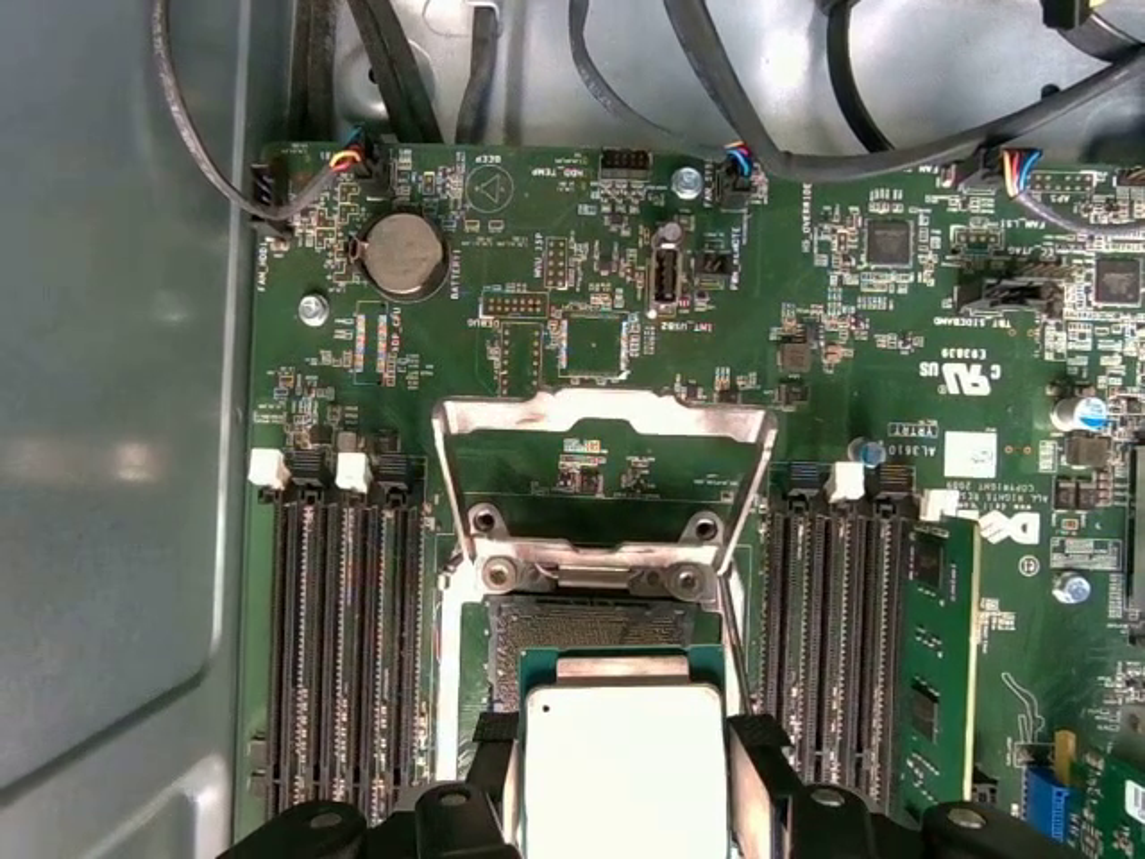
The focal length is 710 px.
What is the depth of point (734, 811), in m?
0.12
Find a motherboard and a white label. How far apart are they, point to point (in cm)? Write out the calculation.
Motherboard: pixel (936, 348), depth ≈ 17.8 cm
White label: pixel (972, 451), depth ≈ 17.8 cm
Gap across the image ≈ 2.8 cm
Depth gap = 17.8 - 17.8 = 0.0 cm
Total distance = √(gap across the image² + depth gap²) = √(2.8² + 0.0²) = 2.8 cm
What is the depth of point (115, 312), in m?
0.13
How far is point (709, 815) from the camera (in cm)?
11.7
